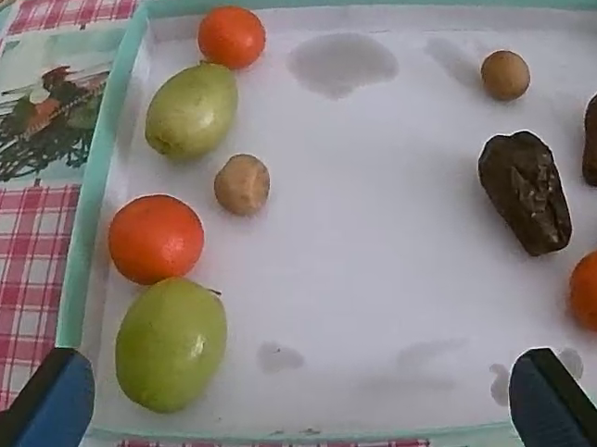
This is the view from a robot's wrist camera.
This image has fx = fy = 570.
Operator: After a horizontal flip of the picture, which one should I tell a viewer is the leftmost, the round brown fruit at pixel (503, 71) or the green fruit at pixel (173, 330)?
Robot: The round brown fruit
Operator: Which direction should the green fruit at pixel (173, 330) be nudged, left or right, to bring it sideways toward the round brown fruit at pixel (503, 71) in the picture?
Robot: Right
Operator: Would someone be mistaken to describe the tray at pixel (385, 301) as smaller than the green fruit at pixel (173, 330)?
Robot: Yes
Operator: If the green fruit at pixel (173, 330) and the tray at pixel (385, 301) were each packed in a box cut exactly to size, which box would the green fruit at pixel (173, 330) go into, the smaller box or the bigger box?
Robot: The smaller box
